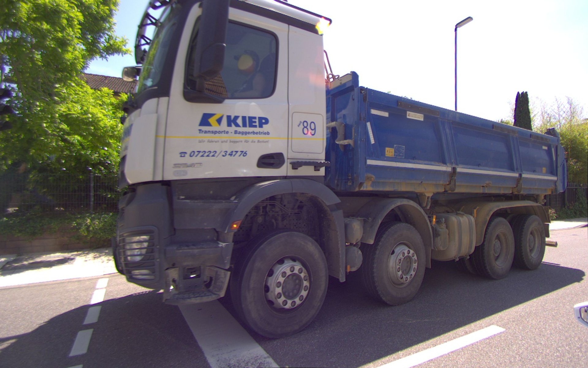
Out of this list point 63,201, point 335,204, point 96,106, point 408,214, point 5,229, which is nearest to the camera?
point 335,204

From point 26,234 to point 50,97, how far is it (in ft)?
11.4

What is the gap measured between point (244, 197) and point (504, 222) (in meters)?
4.89

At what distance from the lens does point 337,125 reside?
347 cm

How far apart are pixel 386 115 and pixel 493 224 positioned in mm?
3087

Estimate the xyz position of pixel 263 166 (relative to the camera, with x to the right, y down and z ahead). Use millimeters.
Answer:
(-324, -191, 3002)

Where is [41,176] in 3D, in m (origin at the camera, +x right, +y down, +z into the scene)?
(-6.58, -0.25, 7.80)

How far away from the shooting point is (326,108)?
3.39m

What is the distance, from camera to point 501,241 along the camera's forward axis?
5.41 m

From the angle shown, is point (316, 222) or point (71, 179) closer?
point (316, 222)

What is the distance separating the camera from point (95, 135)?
6455 mm

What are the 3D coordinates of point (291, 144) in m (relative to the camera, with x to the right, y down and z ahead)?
(-0.05, -0.41, 3.14)

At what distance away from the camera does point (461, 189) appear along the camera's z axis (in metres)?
4.73

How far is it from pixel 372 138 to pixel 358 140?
0.24 m

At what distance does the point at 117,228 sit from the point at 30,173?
414cm

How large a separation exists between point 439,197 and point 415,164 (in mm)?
982

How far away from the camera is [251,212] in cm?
297

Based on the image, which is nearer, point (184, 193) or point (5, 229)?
point (184, 193)

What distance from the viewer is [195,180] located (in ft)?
9.06

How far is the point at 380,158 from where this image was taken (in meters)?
3.78

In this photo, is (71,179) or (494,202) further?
(71,179)

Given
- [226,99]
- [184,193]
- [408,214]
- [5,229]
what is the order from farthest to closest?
[5,229]
[408,214]
[184,193]
[226,99]

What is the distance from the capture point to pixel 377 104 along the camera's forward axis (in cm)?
389
